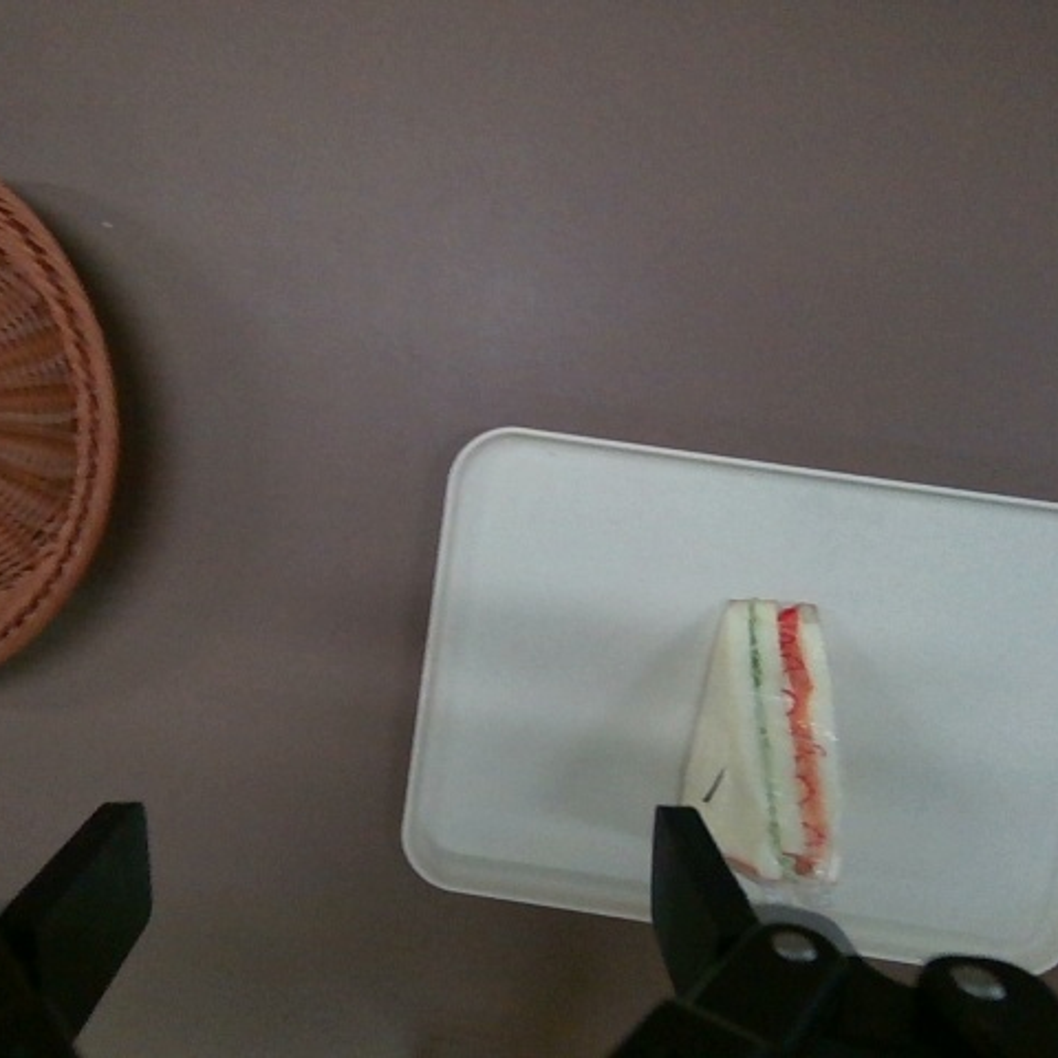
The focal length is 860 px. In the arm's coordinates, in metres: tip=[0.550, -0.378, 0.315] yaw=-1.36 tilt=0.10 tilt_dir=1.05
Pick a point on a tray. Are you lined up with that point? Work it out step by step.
Tray: at (576, 618)
Going straight down, the gripper lands at: (487, 579)
Gap right in the image ≈ 0.049 m
Gap up in the image ≈ -0.022 m
Image right, in the arm's axes = (cos(yaw), sin(yaw)) = (cos(-1.36), sin(-1.36)) = (0.209, -0.978)
Image up, in the arm's axes = (-sin(yaw), cos(yaw)) = (0.978, 0.209)
Move = gap right × image right + gap up × image up = 0.049 × (0.209, -0.978) + (-0.022) × (0.978, 0.209) = (-0.011, -0.053) m
Goal = tip + move = (0.550, -0.378) + (-0.011, -0.053) = (0.539, -0.431) m
Length of the move = √((-0.011)² + (-0.053)²) = 0.054 m
Lined up (within 0.02 m)? 0.054 ≥ 0.02, so no
